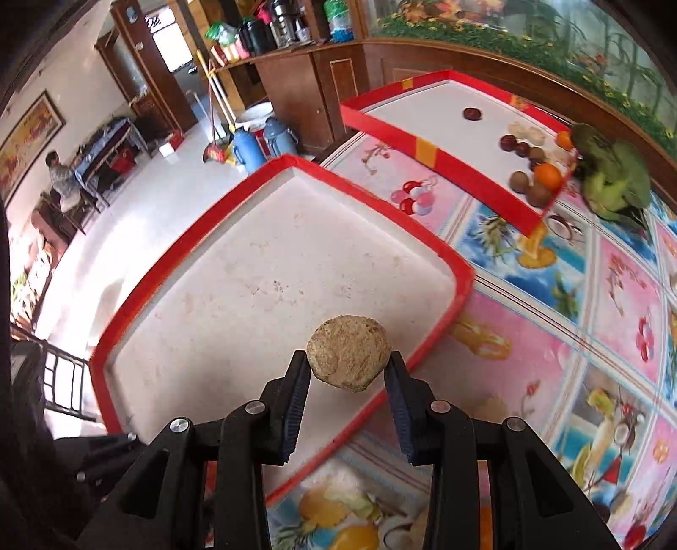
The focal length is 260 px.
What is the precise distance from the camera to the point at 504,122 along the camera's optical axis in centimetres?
26.2

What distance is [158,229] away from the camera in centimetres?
152.1

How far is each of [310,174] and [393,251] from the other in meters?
0.103

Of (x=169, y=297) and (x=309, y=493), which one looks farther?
(x=169, y=297)

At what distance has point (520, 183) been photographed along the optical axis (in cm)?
19.3

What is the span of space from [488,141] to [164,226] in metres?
1.982

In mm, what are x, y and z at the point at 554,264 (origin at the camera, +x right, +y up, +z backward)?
(184, 24, -175)

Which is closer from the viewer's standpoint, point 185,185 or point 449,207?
point 449,207

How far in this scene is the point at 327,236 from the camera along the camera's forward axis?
20.9cm

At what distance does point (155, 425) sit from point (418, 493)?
8.32 inches

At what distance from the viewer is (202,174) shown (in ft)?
5.622

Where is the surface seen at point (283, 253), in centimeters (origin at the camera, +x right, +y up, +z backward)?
(-5.0, 3.1, -20.7)

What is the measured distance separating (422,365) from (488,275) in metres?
0.089

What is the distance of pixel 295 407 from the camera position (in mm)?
85

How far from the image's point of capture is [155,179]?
195.9cm

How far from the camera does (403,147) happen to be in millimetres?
242

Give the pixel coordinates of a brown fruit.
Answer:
(348,353)

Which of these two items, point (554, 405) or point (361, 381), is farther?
point (554, 405)
